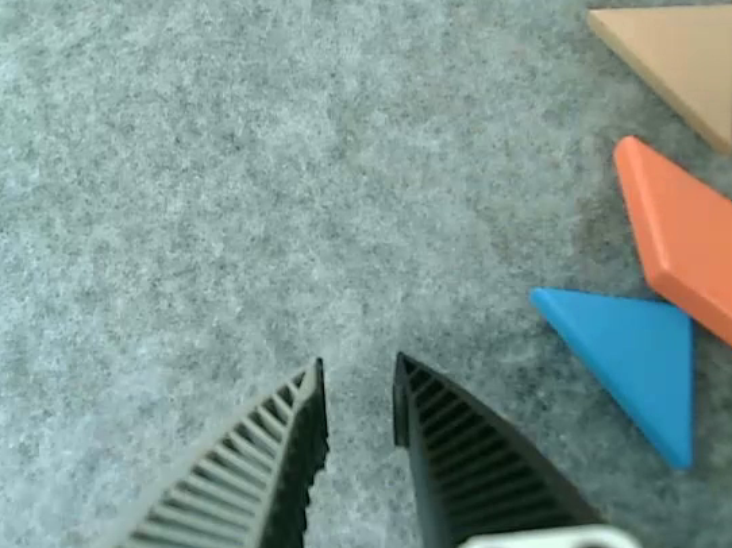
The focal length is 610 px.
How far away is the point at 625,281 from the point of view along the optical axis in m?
0.128

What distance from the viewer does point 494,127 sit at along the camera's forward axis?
13.7 centimetres

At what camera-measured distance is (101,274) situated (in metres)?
0.143

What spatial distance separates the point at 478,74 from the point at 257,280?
0.224 feet

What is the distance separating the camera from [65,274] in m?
0.144

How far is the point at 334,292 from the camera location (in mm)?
136

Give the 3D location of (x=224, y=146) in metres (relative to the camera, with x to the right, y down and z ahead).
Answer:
(-0.033, -0.030, 0.145)

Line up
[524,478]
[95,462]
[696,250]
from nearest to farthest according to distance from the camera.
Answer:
[524,478]
[696,250]
[95,462]

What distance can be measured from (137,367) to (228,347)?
0.021m

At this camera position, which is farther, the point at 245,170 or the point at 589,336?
the point at 245,170

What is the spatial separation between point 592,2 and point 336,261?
0.082m

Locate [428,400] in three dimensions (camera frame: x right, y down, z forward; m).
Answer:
(0.011, 0.022, 0.109)

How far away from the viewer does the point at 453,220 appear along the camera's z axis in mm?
134

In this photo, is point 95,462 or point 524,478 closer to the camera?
point 524,478

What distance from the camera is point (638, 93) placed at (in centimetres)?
13.4

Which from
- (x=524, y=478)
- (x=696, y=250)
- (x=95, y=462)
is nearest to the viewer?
(x=524, y=478)

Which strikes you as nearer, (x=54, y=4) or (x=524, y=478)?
(x=524, y=478)

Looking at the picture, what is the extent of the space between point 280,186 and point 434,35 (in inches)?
1.95

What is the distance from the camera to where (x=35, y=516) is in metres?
0.137

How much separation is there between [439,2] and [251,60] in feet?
0.151

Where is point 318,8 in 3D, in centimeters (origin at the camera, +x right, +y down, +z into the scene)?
(-1.1, -6.3, 14.7)

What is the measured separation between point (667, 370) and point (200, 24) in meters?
0.130

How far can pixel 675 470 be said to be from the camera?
0.122 m
